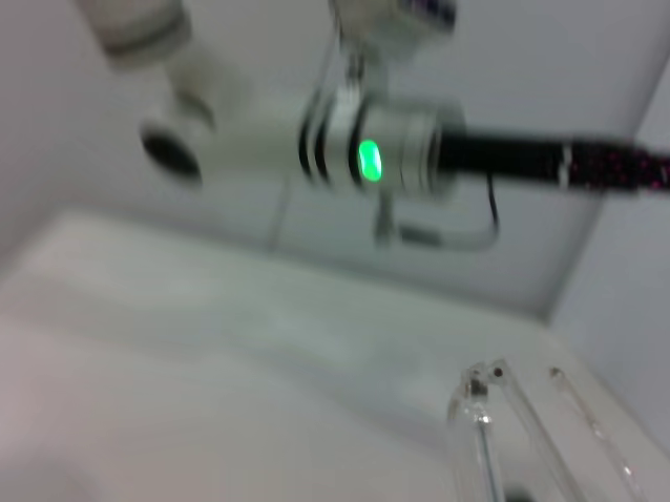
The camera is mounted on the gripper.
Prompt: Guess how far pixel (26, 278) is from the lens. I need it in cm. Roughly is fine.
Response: 53cm

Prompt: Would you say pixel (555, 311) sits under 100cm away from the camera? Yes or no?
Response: yes

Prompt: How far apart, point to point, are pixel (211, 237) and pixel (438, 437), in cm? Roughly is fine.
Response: 36cm

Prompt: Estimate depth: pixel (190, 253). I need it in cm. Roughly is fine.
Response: 68cm

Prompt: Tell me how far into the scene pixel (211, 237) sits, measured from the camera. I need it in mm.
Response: 723mm

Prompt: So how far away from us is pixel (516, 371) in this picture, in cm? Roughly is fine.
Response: 65cm

